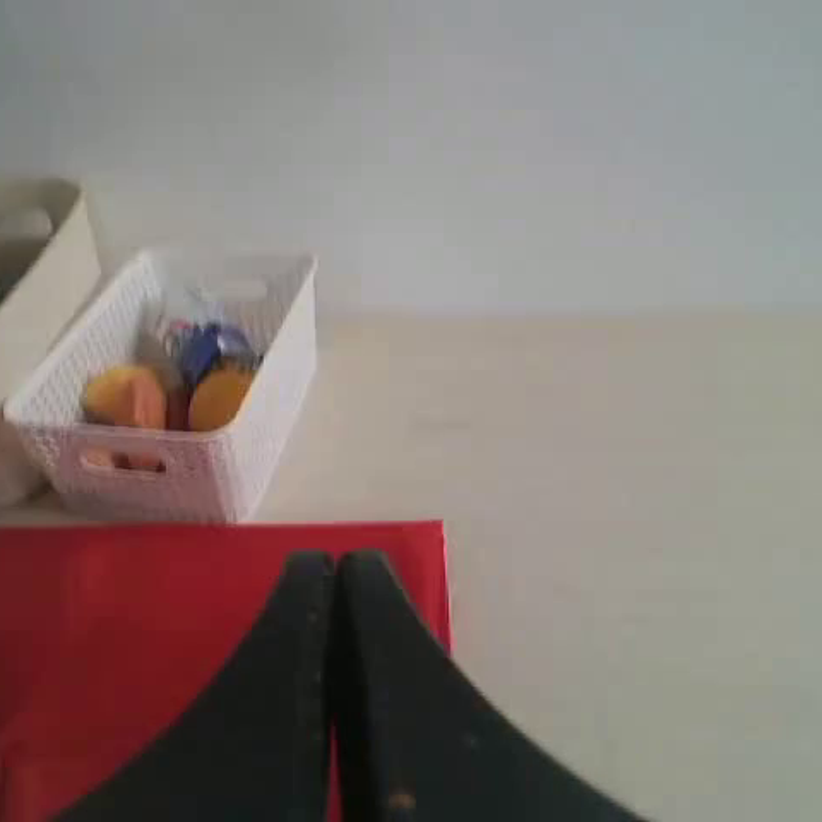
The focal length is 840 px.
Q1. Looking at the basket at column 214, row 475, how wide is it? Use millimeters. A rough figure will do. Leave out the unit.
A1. 187

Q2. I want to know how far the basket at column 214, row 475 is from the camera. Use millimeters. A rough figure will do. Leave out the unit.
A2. 484

